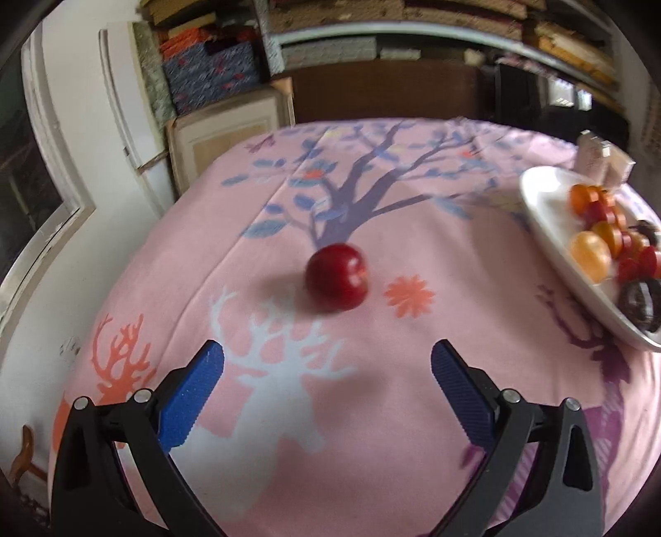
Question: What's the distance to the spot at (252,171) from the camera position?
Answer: 331 mm

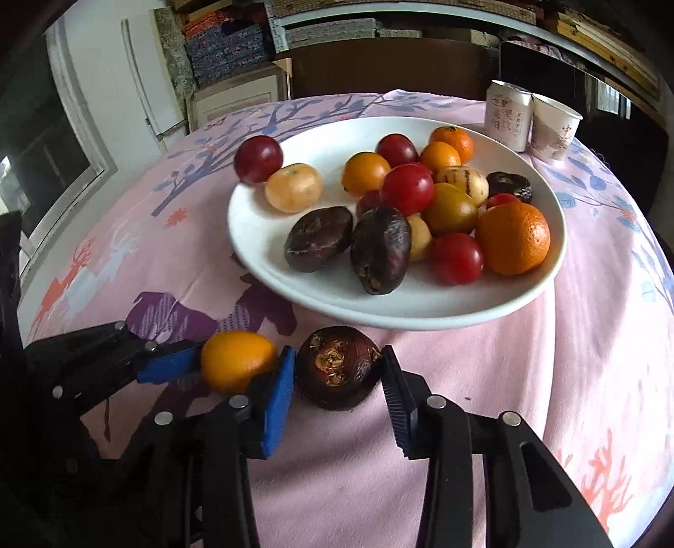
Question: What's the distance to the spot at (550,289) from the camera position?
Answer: 133 mm

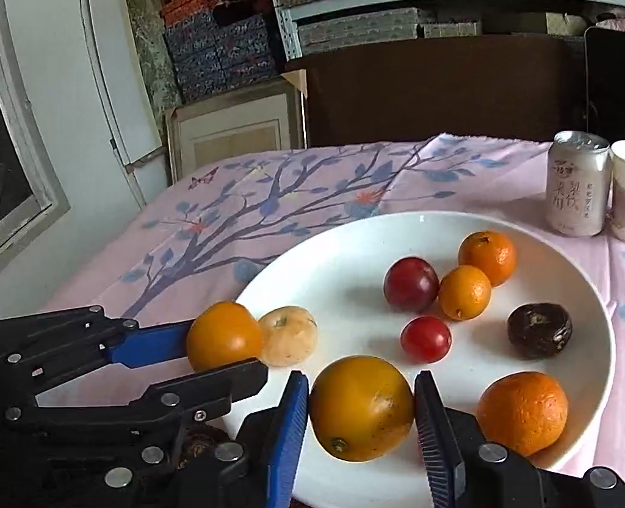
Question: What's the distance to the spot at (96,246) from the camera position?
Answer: 1300 mm

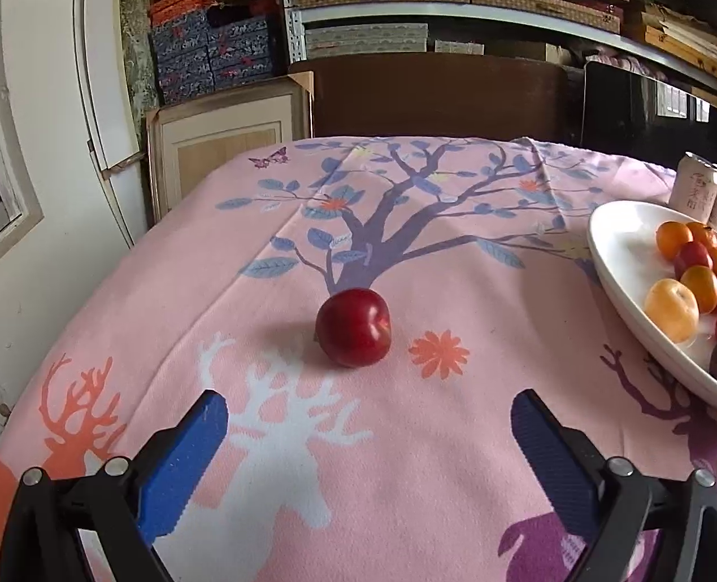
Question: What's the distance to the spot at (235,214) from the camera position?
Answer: 332 mm

